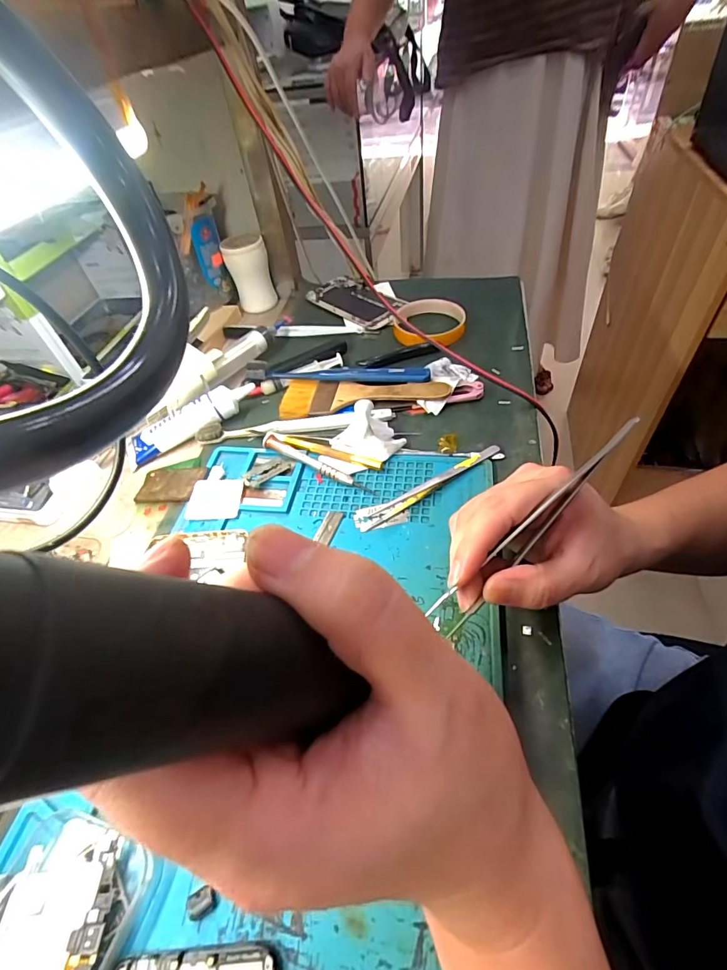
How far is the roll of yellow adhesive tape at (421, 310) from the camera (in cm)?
50.7
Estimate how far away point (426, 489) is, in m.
0.347
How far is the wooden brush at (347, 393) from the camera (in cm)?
43.0
